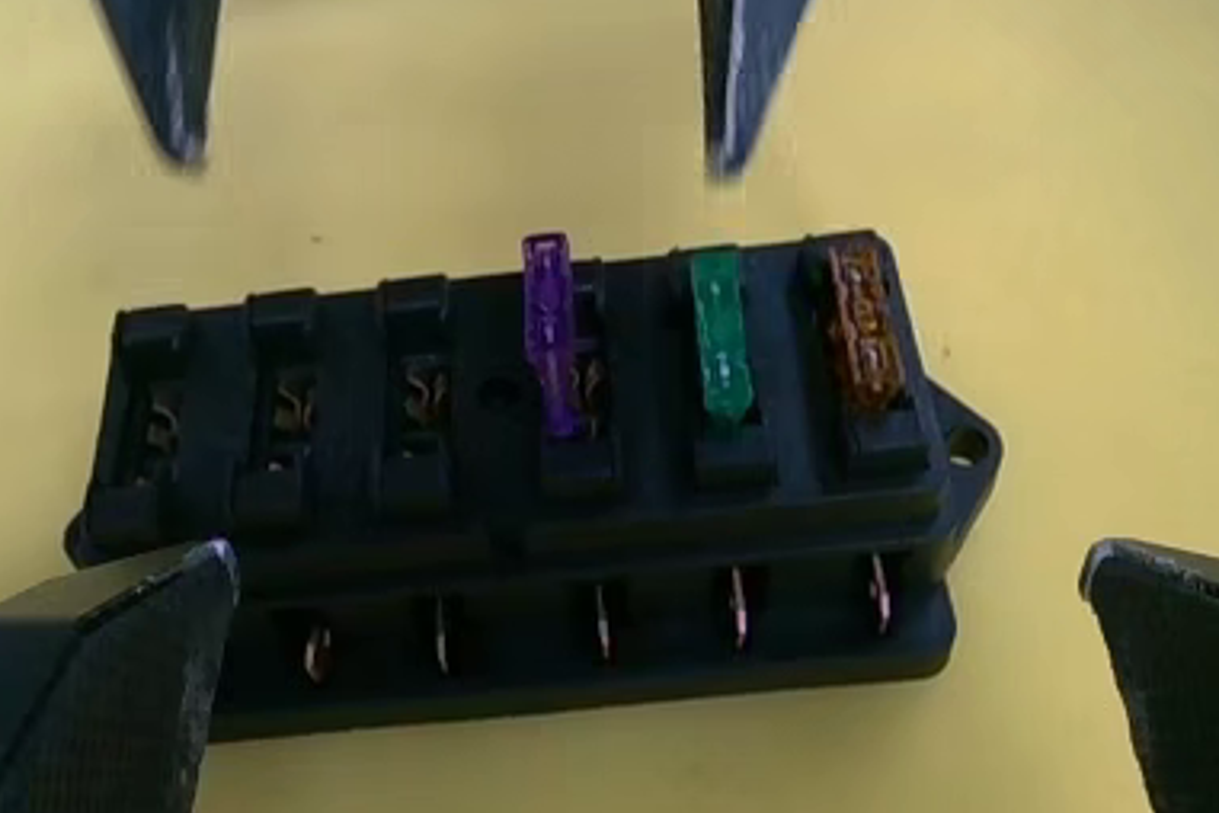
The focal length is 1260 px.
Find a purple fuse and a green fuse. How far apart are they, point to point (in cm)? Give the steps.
Purple fuse: at (551, 289), depth: about 13.9 cm
Green fuse: at (715, 273), depth: about 13.9 cm
Difference across the image: about 1.8 cm
Depth difference = 13.9 - 13.9 = 0.0 cm
Distance = sqrt(difference across the image^2 + depth difference^2) = sqrt(1.8^2 + 0.0^2) = 1.8 cm
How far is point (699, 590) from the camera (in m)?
0.143
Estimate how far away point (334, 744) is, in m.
0.151
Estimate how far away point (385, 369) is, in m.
0.147
